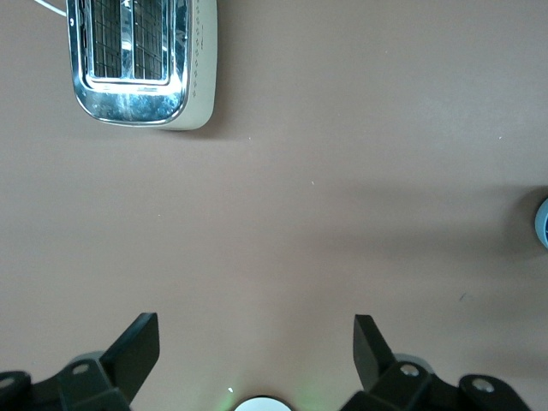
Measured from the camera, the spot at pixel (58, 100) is 591 millimeters away.
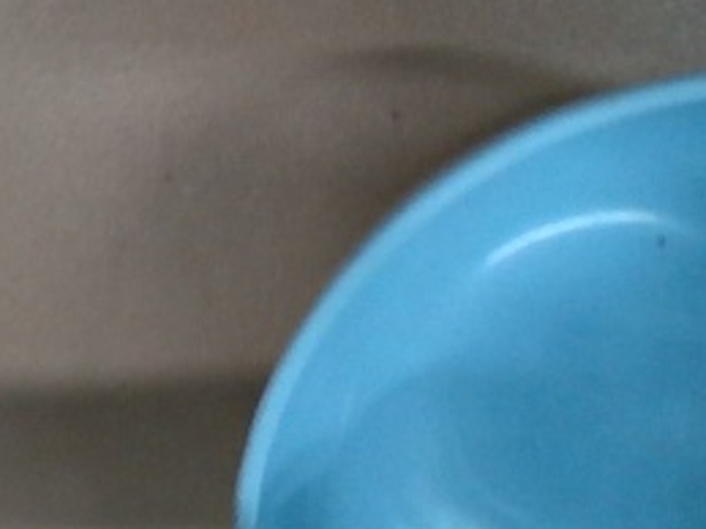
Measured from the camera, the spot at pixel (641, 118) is 160 millimeters away.
